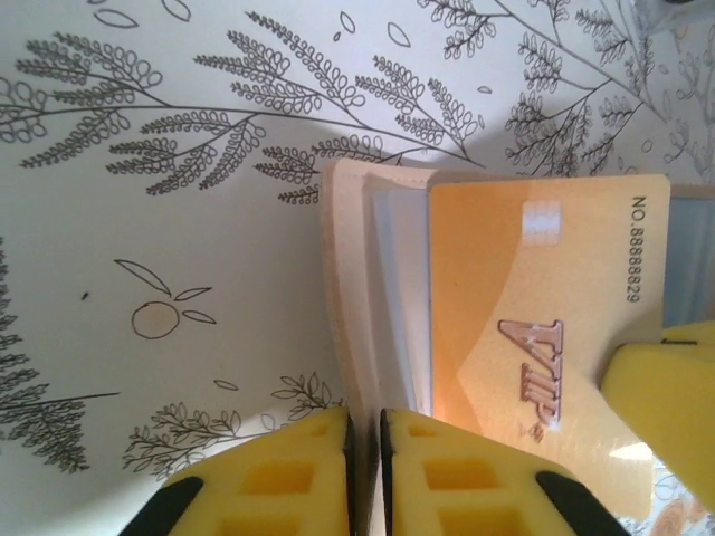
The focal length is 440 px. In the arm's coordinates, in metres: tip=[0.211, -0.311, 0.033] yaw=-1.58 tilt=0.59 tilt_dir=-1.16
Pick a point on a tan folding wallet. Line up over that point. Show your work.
Tan folding wallet: pixel (349, 280)
Where the gripper would land: (369, 427)
Gap right in the image: about 0.002 m
Gap up in the image: about 0.030 m
Image right, in the arm's axes = (cos(yaw), sin(yaw)) = (cos(-1.58), sin(-1.58)) = (-0.009, -1.000)
Image up, in the arm's axes = (-sin(yaw), cos(yaw)) = (1.000, -0.009)
Move = gap right * image right + gap up * image up = 0.002 * (-0.009, -1.000) + 0.030 * (1.000, -0.009) = (0.030, -0.002) m
New position = tip + move = (0.211, -0.311) + (0.030, -0.002) = (0.241, -0.313) m
Length of the move = sqrt(0.030^2 + (-0.002)^2) = 0.030 m
Lined up before moving (within 0.02 m)? 0.030 >= 0.02, so no
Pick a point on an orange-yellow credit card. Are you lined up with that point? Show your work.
Orange-yellow credit card: pixel (536, 336)
Where the gripper would land: (369, 427)
Gap right in the image: about 0.044 m
Gap up in the image: about 0.013 m
Image right, in the arm's axes = (cos(yaw), sin(yaw)) = (cos(-1.58), sin(-1.58)) = (-0.009, -1.000)
Image up, in the arm's axes = (-sin(yaw), cos(yaw)) = (1.000, -0.009)
Move = gap right * image right + gap up * image up = 0.044 * (-0.009, -1.000) + 0.013 * (1.000, -0.009) = (0.013, -0.044) m
New position = tip + move = (0.211, -0.311) + (0.013, -0.044) = (0.224, -0.355) m
Length of the move = sqrt(0.013^2 + (-0.044)^2) = 0.046 m
Lined up (within 0.02 m)? 0.046 >= 0.02, so no
